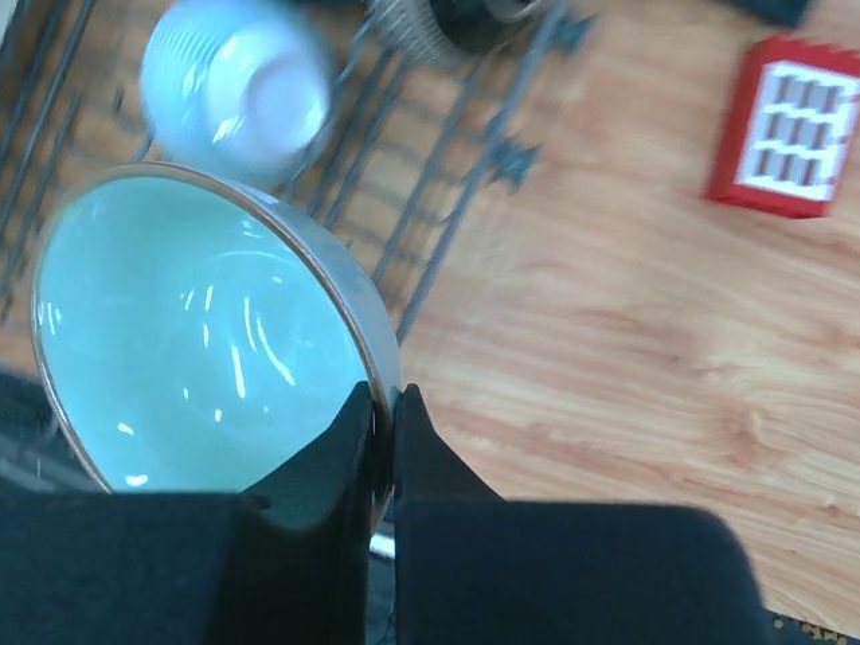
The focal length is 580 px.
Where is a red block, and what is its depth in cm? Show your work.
Pixel: (804, 79)
Endpoints: (766, 211), (813, 43)
Size in pixels = sqrt((813 - 766)**2 + (211 - 43)**2) = 174 px
True size ~ 10.1 cm
Depth = focal length * true size / size in pixels = 580 * 10.1 / 174 = 33.7 cm
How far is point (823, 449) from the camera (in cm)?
40.1
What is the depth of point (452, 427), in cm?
40.2
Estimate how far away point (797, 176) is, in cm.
34.7
